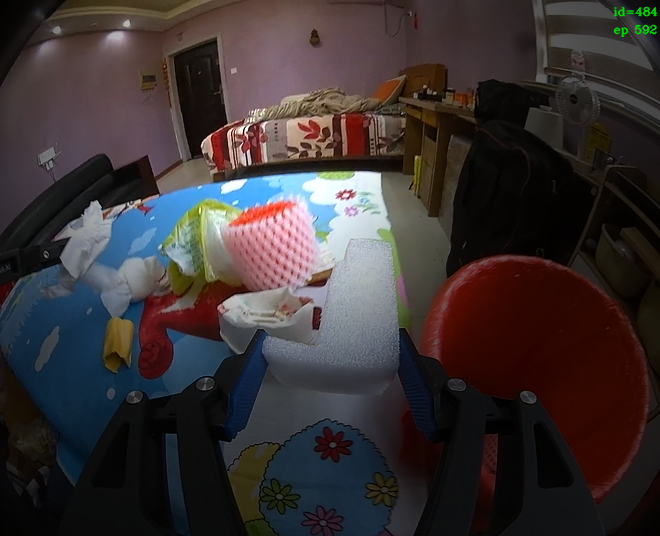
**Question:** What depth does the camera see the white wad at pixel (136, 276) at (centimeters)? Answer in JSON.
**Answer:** {"value_cm": 24.2}

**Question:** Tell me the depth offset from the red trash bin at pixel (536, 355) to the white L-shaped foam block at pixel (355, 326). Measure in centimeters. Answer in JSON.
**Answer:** {"value_cm": -13.2}

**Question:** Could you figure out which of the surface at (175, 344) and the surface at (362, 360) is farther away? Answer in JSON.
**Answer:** {"value": "surface at (175, 344)"}

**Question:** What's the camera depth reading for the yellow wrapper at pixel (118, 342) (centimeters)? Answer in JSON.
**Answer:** {"value_cm": 17.6}

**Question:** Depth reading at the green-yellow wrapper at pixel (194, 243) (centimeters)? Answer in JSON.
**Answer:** {"value_cm": 22.6}

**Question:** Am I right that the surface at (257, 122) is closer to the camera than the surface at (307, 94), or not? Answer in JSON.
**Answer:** {"value": true}

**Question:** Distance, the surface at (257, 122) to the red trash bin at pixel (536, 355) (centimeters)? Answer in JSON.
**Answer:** {"value_cm": 252.7}

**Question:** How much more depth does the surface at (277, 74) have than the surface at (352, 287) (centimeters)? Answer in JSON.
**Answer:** {"value_cm": 257.1}

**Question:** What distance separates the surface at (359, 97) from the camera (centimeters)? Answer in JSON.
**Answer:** {"value_cm": 254.7}

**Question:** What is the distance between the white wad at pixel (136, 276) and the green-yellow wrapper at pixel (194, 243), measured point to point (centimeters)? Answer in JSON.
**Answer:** {"value_cm": 10.7}

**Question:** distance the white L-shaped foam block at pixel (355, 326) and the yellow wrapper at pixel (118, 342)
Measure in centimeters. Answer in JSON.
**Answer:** {"value_cm": 23.4}

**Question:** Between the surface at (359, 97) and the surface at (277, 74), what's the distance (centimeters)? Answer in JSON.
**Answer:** {"value_cm": 126.7}

